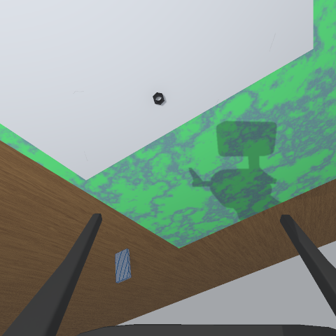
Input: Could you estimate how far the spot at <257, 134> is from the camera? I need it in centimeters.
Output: Around 36.1 cm
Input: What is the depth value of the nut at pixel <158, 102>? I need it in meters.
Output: Around 0.278 m
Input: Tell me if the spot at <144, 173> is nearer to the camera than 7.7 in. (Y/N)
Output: N
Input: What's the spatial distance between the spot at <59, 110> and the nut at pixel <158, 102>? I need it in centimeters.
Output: Around 12.1 cm
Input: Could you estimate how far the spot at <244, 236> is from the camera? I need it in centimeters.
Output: Around 265.0 cm
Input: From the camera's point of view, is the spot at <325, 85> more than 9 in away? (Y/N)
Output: Y
